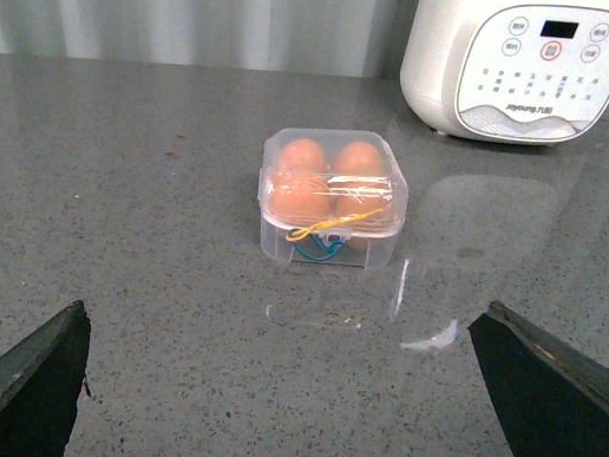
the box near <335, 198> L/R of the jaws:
Right.
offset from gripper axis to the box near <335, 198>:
2.1 inches to the right, 2.8 inches down.
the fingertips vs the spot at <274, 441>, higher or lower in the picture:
Higher.
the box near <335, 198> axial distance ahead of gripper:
7.7 inches.
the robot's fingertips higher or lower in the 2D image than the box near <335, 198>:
Lower.
